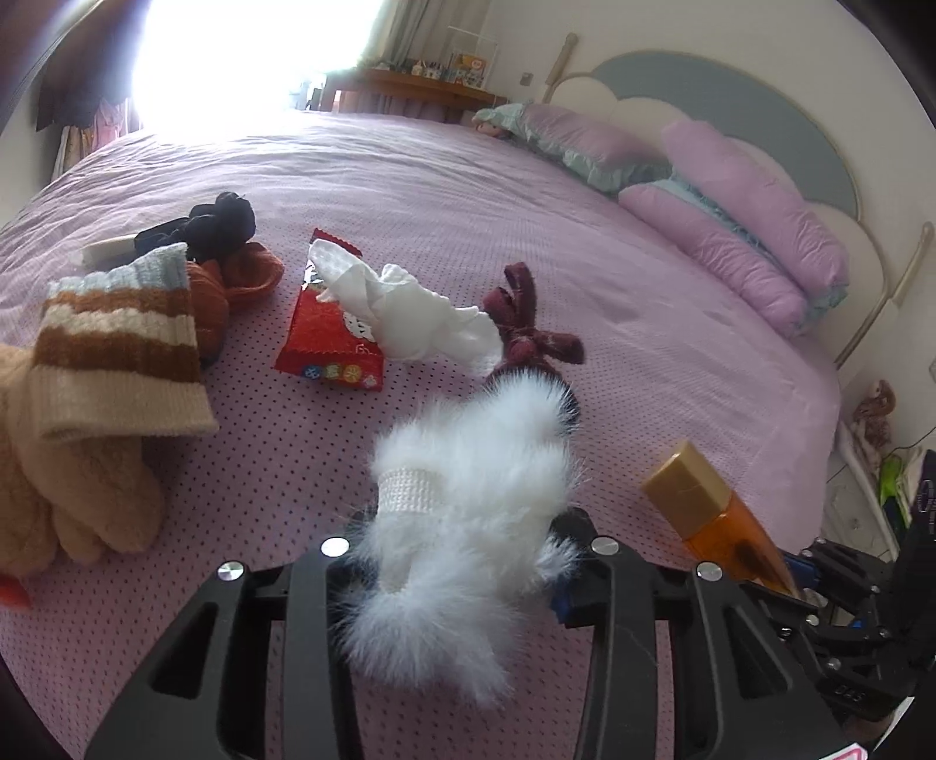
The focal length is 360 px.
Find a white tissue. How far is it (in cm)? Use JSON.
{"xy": [414, 323], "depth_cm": 14.5}
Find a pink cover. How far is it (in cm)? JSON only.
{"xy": [450, 204], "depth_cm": 37.5}
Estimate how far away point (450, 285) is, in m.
0.235
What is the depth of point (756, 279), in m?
0.584
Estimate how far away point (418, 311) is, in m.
0.145
